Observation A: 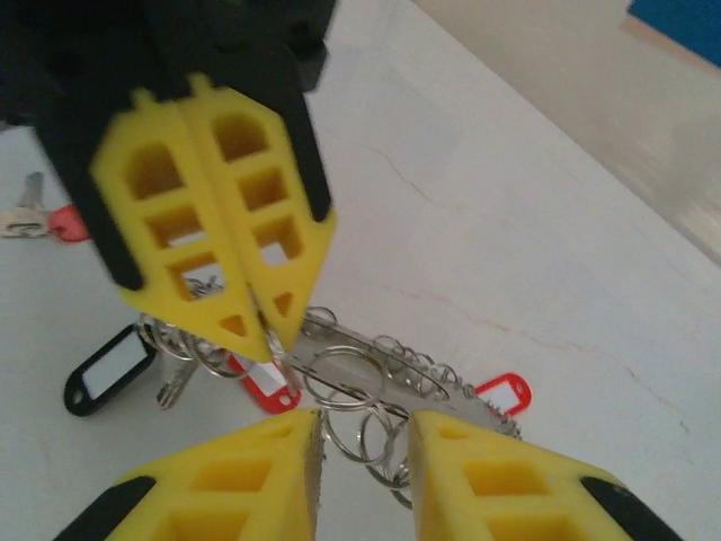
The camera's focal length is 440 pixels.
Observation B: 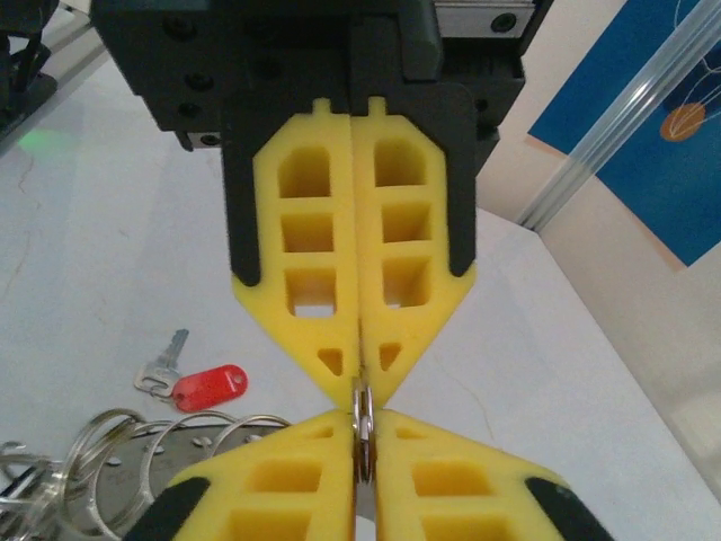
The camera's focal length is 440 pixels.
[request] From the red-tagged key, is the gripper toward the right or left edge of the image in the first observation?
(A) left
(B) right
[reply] (A)
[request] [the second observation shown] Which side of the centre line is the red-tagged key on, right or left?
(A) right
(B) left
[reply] (B)
